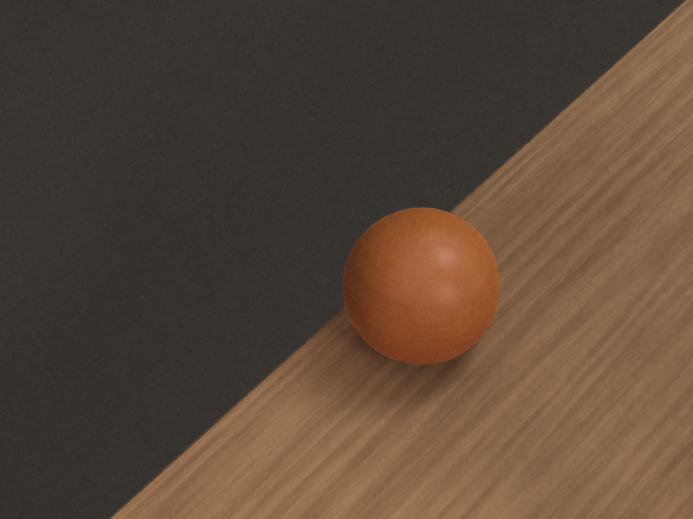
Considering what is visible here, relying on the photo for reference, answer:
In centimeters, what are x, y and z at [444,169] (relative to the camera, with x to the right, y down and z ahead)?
(7.2, -6.6, 123.2)

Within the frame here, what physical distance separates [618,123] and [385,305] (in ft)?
0.71

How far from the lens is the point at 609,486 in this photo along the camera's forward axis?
0.68m

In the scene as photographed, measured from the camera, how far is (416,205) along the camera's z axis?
1.22 m

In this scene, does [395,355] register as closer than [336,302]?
Yes

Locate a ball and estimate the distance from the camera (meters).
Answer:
(421,286), 0.678 meters

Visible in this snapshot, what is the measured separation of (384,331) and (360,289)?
2.0cm

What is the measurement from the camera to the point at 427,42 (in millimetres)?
1115

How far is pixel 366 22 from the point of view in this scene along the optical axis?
40.79 inches

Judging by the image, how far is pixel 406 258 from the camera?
68.1cm

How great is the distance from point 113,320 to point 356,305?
0.30 meters

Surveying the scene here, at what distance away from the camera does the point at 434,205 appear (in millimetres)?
1248

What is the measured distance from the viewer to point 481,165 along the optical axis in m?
1.28

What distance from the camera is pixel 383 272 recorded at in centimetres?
68.3

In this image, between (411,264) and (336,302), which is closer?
(411,264)

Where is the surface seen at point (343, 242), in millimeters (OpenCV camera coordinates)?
(-2, -12, 1154)

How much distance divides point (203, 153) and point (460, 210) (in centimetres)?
21.5

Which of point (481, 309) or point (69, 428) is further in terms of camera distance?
point (69, 428)
